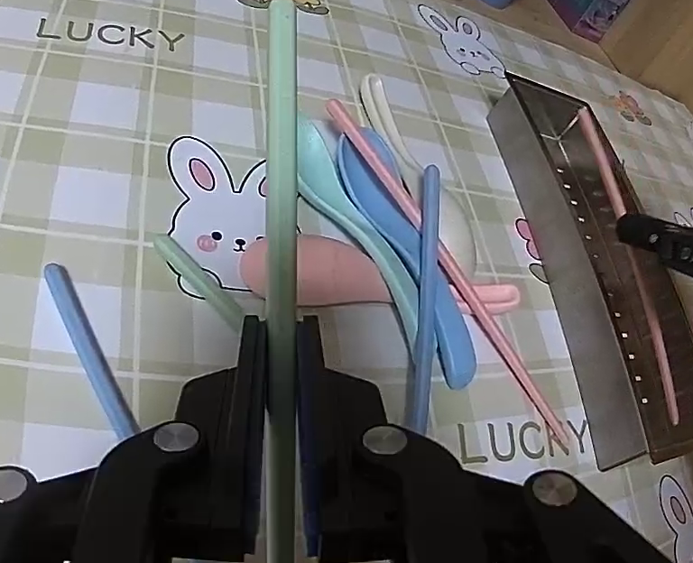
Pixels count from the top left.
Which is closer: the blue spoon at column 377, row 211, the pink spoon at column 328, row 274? That would be the pink spoon.
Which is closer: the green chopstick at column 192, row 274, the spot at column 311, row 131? That would be the green chopstick at column 192, row 274.
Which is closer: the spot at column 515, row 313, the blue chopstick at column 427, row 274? That would be the blue chopstick at column 427, row 274.
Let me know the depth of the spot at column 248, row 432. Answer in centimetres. Close to 8.7 cm.
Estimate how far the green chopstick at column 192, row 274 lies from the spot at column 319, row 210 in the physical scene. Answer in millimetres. Straight line: 79 mm.
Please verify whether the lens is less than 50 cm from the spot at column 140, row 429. yes
